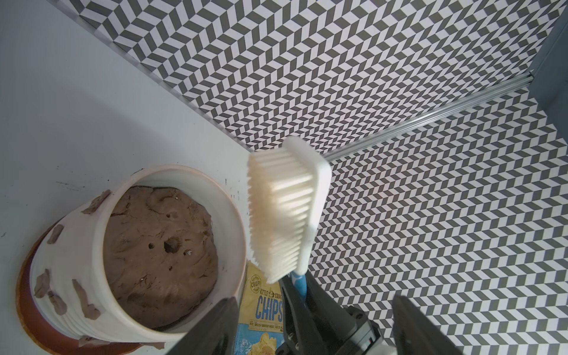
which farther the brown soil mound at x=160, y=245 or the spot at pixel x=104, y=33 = The spot at pixel x=104, y=33
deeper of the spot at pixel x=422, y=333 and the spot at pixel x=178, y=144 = The spot at pixel x=178, y=144
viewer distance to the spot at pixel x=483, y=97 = 66.1 cm
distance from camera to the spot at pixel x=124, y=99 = 43.1 cm
